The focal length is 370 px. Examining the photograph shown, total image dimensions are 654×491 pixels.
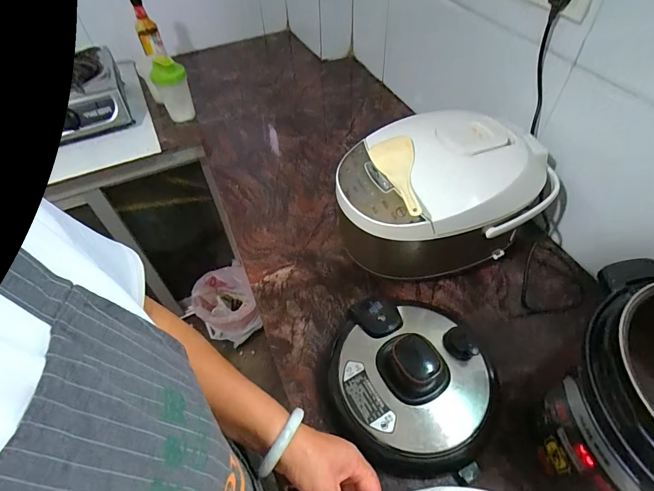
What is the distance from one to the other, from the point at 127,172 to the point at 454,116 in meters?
0.843

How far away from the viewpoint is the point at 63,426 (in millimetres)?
187

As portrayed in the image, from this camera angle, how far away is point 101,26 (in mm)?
1198

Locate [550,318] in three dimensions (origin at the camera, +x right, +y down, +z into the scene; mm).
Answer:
(389, 127, 643)

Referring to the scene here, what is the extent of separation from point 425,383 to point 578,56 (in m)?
0.532

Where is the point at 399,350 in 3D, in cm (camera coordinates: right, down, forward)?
(10.5, 15.2, 53.2)

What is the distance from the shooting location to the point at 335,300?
68.1cm

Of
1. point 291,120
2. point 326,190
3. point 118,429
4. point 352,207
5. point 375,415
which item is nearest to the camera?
point 118,429

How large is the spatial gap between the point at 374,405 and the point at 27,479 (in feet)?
1.350

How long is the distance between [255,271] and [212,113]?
665 millimetres

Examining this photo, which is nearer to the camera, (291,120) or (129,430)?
(129,430)

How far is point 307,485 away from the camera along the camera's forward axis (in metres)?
0.370

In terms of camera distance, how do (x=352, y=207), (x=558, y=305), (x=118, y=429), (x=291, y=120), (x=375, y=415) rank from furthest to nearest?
(x=291, y=120)
(x=558, y=305)
(x=352, y=207)
(x=375, y=415)
(x=118, y=429)

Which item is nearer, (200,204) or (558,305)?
(558,305)

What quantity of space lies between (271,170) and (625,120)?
27.29 inches

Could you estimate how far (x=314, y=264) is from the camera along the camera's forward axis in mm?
740

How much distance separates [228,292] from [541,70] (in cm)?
127.5

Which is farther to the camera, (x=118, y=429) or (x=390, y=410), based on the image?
(x=390, y=410)

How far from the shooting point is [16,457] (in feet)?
0.548

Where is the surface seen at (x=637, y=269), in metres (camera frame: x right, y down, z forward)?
(0.368, 0.028, 0.438)

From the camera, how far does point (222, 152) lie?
1.047m

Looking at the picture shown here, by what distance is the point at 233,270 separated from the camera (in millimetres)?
1474

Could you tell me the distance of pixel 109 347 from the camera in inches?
9.03
